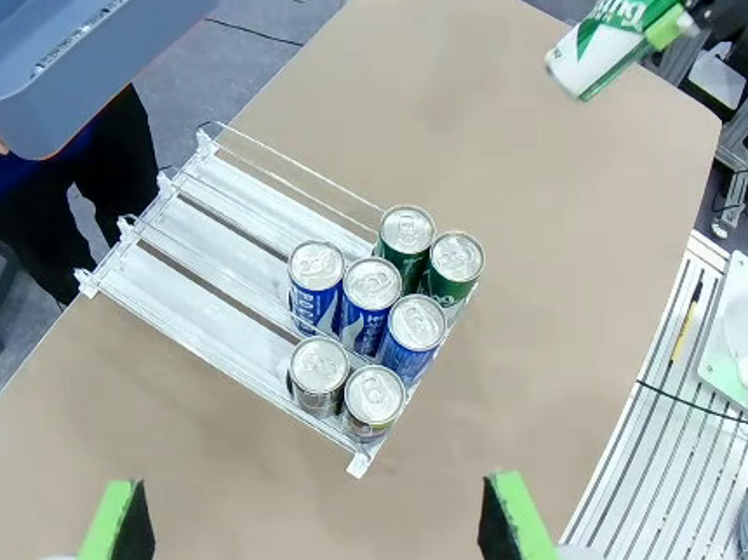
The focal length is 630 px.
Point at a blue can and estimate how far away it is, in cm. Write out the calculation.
Location: (371, 284)
Opposite edges: (341, 303), (389, 308)
Apparent span = sqrt((389 - 341)^2 + (308 - 303)^2) = 48 px
Physical span ≈ 4.4 cm
Depth = focal length * physical span / apparent span = 630 * 4.4 / 48 = 57.8 cm
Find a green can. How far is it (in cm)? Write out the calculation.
Location: (406, 223)
Opposite edges: (377, 242), (426, 255)
Apparent span = sqrt((426 - 377)^2 + (255 - 242)^2) = 51 px
Physical span ≈ 4.6 cm
Depth = focal length * physical span / apparent span = 630 * 4.6 / 51 = 56.8 cm
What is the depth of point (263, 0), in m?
2.15
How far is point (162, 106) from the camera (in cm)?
194.9
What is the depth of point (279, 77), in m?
0.82
